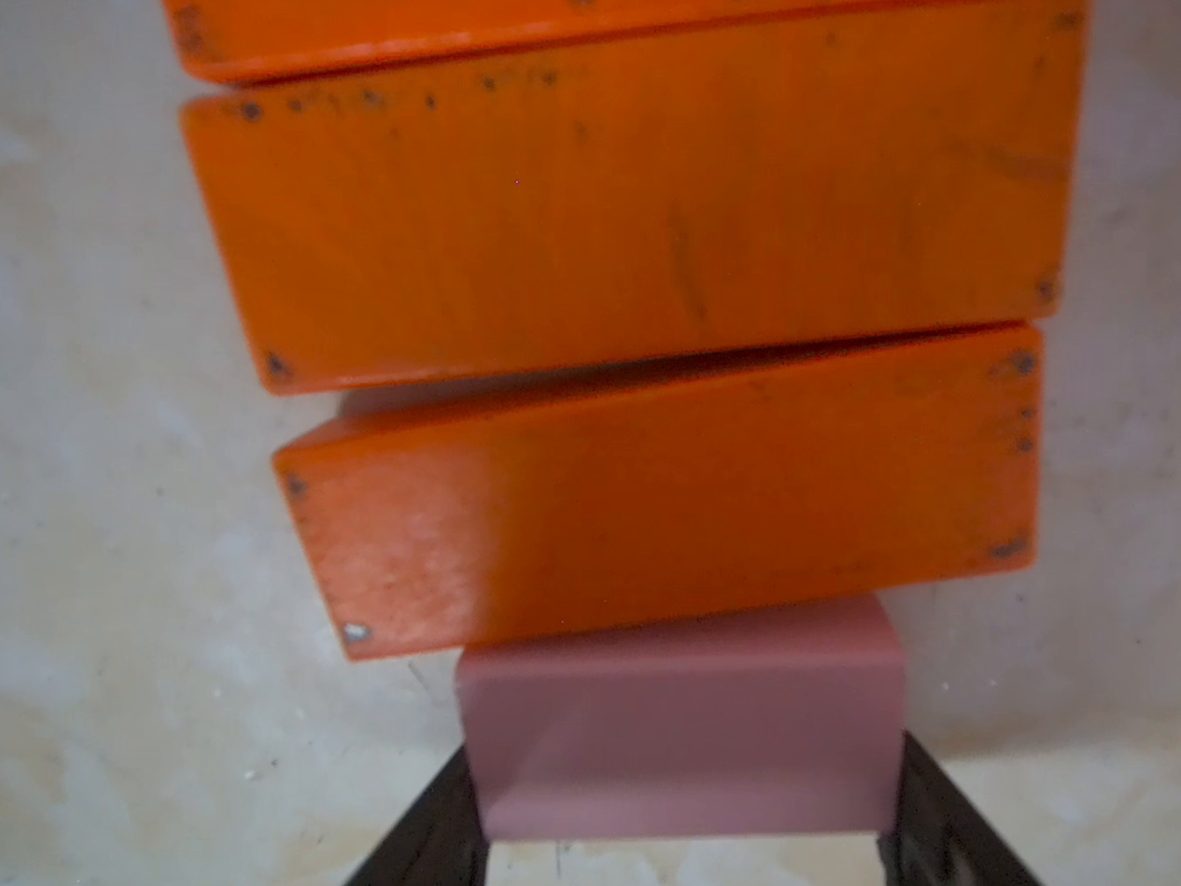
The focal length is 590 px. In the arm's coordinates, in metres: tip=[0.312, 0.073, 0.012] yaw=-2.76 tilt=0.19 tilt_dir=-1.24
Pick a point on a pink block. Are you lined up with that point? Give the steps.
Pink block: at (681, 690)
Going straight down, the gripper lands at: (669, 783)
Offset right in the image: about 0.001 m
Offset up in the image: about 0.026 m
Image right, in the arm's axes = (cos(yaw), sin(yaw)) = (cos(-2.76), sin(-2.76)) = (-0.928, -0.372)
Image up, in the arm's axes = (-sin(yaw), cos(yaw)) = (0.372, -0.928)
Move = offset right * image right + offset up * image up = 0.001 * (-0.928, -0.372) + 0.026 * (0.372, -0.928) = (0.009, -0.025) m
Target = tip + move = (0.312, 0.073) + (0.009, -0.025) = (0.321, 0.048) m
Length of the move = sqrt(0.009^2 + (-0.025)^2) = 0.027 m
Lined up (within 0.02 m)? 0.027 >= 0.02, so no
